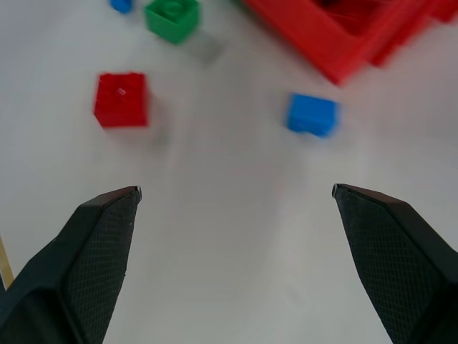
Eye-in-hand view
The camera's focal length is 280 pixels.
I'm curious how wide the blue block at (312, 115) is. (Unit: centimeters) 3.5 centimetres
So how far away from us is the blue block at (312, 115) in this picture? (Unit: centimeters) 20.2 centimetres
